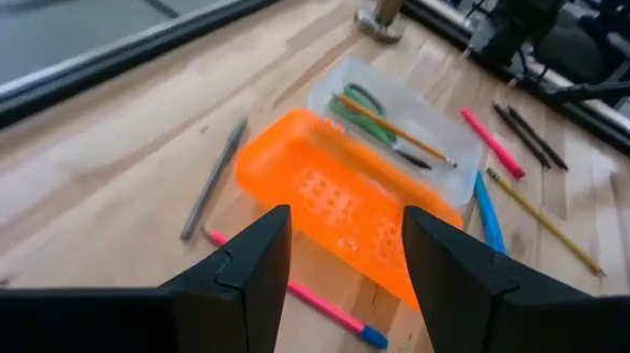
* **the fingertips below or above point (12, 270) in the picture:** above
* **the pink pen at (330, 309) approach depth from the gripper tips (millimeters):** 132
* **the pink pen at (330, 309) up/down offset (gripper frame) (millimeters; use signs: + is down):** 157
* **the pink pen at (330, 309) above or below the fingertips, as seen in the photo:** below
